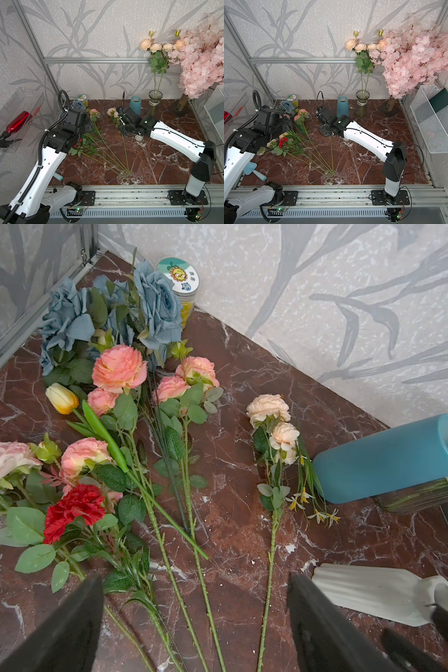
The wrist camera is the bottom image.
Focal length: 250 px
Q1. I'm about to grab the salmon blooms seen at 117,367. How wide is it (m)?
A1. Approximately 0.067 m.

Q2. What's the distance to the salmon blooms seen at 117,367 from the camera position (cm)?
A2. Estimated at 31.7 cm.

